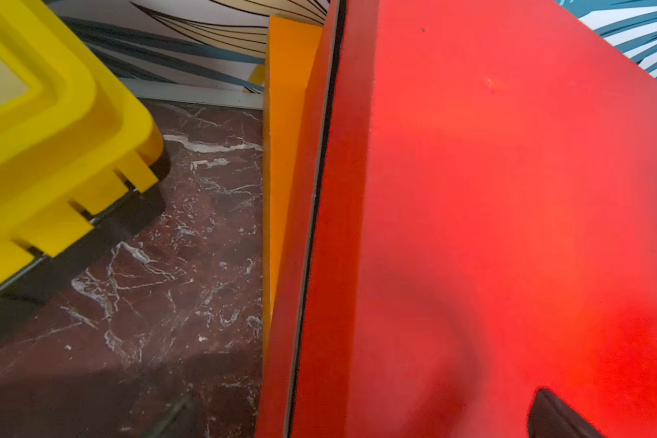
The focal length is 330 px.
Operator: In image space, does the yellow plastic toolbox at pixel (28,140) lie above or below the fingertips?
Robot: Above.
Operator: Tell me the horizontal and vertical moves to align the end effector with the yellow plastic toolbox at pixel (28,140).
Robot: Left: 15.9 centimetres, up: 4.8 centimetres.
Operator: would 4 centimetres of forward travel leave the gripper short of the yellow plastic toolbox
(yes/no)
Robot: Yes.
